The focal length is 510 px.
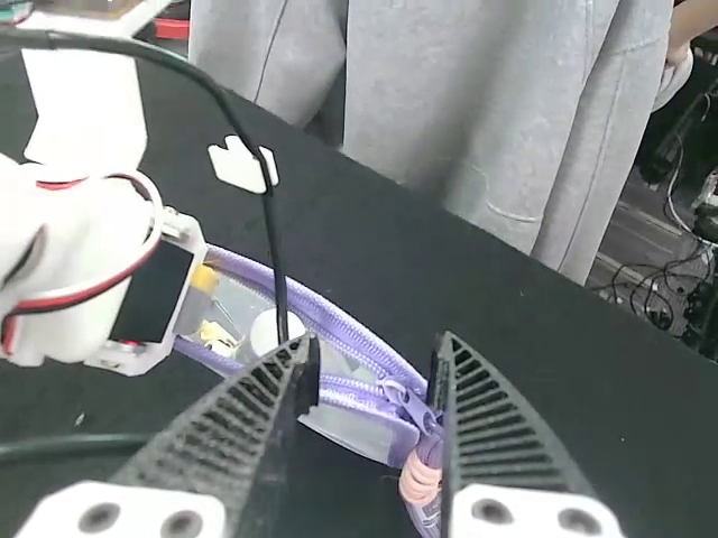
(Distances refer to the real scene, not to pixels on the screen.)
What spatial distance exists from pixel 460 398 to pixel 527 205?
20.66 inches

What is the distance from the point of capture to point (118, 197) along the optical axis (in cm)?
16.0

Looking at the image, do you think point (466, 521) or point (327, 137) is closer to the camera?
point (466, 521)

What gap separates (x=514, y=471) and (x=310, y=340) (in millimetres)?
63

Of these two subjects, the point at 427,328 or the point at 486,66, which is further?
the point at 486,66

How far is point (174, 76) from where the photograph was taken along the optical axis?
552mm

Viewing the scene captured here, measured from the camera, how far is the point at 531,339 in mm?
410

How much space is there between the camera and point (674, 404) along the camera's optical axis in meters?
0.39

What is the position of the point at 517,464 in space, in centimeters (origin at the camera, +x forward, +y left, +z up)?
(8.7, -2.8, -3.4)

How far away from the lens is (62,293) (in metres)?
0.15

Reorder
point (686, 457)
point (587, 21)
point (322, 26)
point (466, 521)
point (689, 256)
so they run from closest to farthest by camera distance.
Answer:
point (466, 521)
point (686, 457)
point (587, 21)
point (322, 26)
point (689, 256)

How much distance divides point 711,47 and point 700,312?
0.76 meters

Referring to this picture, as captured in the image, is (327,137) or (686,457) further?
(327,137)

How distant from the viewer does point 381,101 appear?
605 millimetres

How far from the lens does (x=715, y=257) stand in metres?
1.00

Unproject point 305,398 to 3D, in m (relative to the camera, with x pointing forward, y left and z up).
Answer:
(0.126, 0.012, -0.033)

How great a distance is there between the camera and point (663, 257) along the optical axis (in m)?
1.00

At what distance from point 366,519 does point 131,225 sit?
25.9 cm

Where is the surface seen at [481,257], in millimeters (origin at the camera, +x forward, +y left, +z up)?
(450, -114, 6)

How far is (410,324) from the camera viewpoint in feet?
1.34

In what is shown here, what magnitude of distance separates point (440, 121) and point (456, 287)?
0.845ft

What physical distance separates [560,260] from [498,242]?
8.57 inches

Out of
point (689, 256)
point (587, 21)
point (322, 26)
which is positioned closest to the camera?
point (587, 21)
